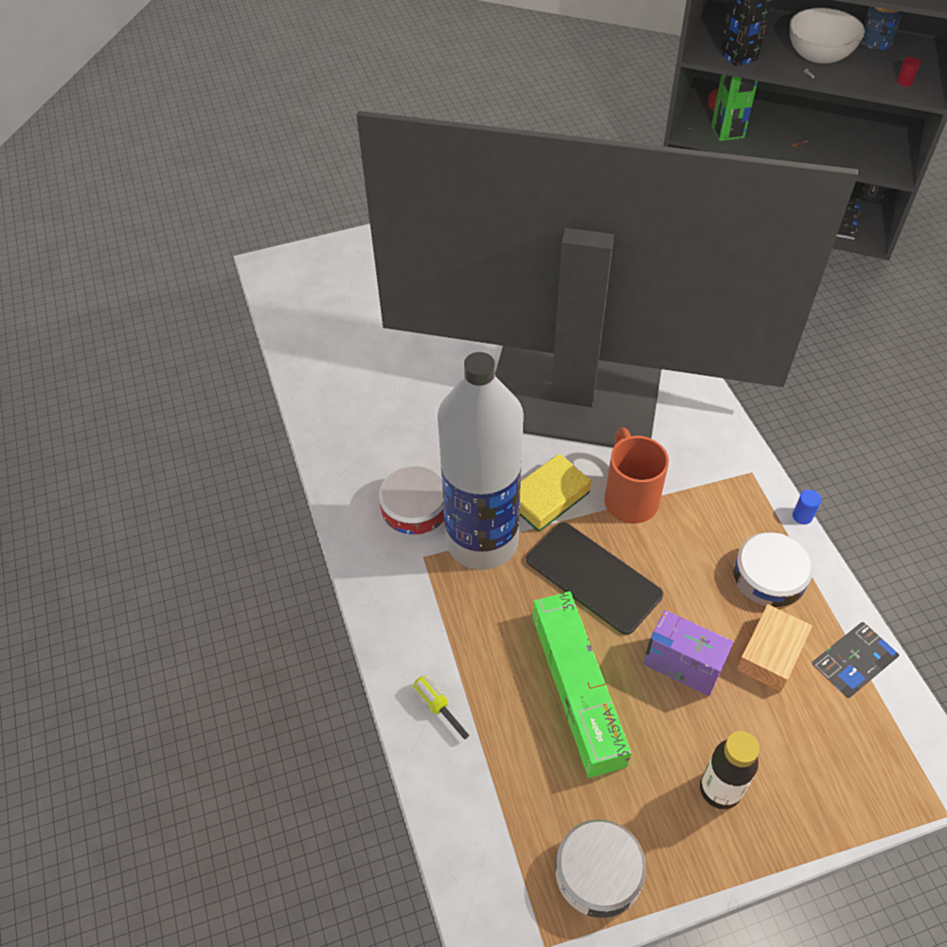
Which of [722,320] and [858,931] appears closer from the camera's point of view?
[722,320]

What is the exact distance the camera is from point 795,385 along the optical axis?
2.478 metres

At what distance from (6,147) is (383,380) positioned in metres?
2.335

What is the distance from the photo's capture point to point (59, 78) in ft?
10.722

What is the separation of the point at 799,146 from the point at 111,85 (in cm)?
216.8

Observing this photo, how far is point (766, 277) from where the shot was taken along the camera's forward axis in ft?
3.713

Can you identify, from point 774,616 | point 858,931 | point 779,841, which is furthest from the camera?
point 858,931

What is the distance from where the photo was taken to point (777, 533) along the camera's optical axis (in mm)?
1182

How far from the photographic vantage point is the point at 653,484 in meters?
1.172

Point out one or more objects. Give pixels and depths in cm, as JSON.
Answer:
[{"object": "card", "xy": [855, 659], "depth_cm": 112.0}]

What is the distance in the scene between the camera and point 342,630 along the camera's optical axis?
210.0cm

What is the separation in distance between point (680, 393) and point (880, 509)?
3.665 feet

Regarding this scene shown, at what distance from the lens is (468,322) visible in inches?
50.84

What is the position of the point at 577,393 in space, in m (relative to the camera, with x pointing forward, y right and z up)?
(1.314, 0.135, 0.104)

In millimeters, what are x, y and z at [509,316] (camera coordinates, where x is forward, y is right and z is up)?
(1268, 45, 196)

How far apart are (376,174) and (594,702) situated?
0.625 m

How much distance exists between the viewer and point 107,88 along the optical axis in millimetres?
3280

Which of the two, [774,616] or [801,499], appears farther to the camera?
[801,499]
